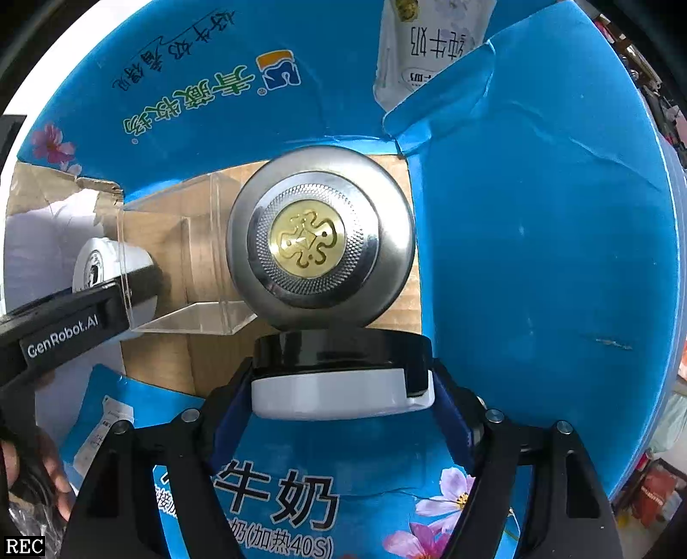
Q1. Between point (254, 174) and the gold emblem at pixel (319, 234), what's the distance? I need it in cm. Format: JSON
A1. {"value_cm": 3.5}

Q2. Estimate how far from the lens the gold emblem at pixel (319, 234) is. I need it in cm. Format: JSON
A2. {"value_cm": 8.0}

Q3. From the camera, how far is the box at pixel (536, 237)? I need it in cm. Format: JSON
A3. {"value_cm": 7.2}

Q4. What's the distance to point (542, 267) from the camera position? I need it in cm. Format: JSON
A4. {"value_cm": 7.2}

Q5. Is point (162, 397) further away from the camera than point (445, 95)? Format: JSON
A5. {"value": true}

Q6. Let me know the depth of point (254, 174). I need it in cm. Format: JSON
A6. {"value_cm": 8.4}

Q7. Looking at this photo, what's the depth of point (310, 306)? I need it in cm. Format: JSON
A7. {"value_cm": 8.8}

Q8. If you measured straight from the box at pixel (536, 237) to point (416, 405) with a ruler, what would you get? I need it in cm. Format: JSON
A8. {"value_cm": 7.2}

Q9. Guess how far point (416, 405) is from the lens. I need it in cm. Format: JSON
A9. {"value_cm": 8.1}

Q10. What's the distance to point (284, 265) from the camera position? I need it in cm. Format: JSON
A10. {"value_cm": 8.4}

